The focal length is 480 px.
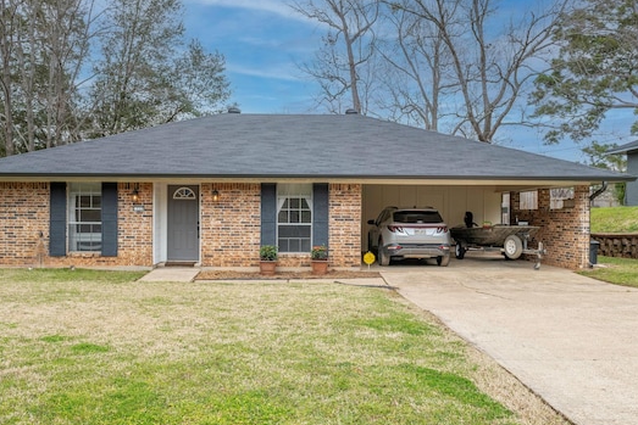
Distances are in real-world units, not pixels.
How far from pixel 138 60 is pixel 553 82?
2311 cm

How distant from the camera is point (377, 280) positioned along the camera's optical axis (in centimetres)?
1007

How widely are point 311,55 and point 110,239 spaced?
1754cm

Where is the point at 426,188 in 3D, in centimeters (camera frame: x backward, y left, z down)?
(-1765, -389, -89)

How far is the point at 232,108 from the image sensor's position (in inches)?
638

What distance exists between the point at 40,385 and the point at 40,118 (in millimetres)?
22198

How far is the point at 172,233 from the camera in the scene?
40.5ft

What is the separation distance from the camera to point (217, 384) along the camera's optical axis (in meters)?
3.76

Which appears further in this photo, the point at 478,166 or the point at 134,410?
the point at 478,166

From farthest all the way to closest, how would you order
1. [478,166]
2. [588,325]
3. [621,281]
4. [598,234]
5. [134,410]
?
[598,234]
[478,166]
[621,281]
[588,325]
[134,410]

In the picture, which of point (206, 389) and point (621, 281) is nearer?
point (206, 389)

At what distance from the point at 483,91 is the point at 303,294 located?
20.0 metres

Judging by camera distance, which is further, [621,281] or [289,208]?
[289,208]

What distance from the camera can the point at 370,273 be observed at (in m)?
11.1

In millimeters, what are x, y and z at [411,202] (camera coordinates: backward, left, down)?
(-17526, -3340, -352)

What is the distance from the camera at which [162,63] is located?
24.2m

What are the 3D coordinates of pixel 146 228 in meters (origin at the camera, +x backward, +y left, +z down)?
(-11.60, 4.21, 0.39)

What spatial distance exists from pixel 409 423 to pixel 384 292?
540 cm

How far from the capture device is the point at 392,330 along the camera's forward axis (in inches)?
222

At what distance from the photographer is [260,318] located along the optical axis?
6.21m

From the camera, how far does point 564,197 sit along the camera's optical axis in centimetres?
1359

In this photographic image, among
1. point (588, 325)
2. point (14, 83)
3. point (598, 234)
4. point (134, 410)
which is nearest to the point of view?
point (134, 410)

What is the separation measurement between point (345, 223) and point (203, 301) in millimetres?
5204
